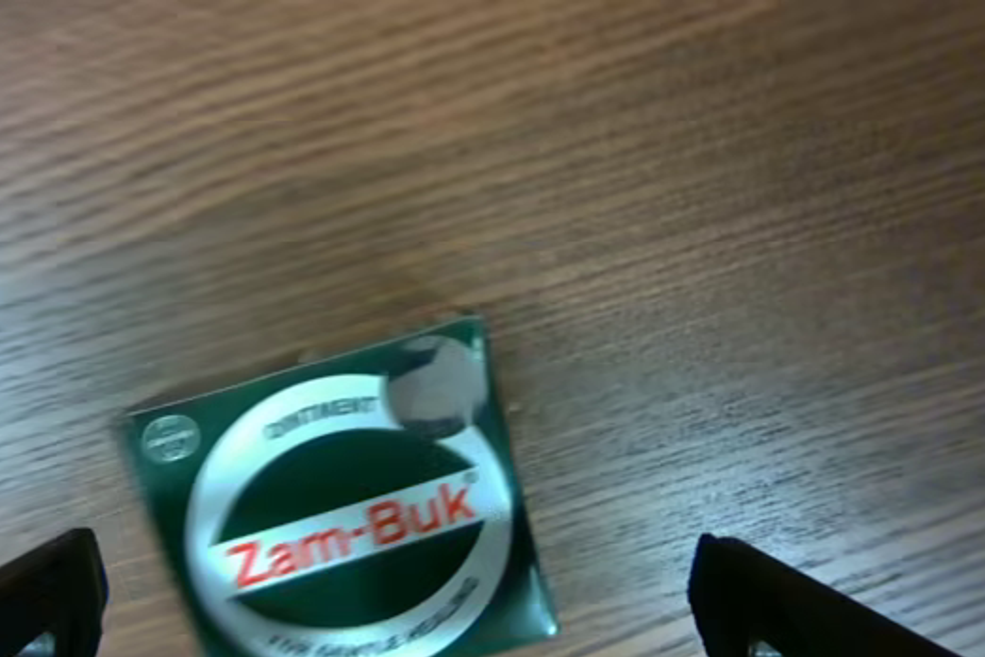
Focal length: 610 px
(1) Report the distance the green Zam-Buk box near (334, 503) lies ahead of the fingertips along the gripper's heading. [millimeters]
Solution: ~14 mm
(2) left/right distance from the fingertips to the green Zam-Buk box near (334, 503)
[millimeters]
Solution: Left 14 mm
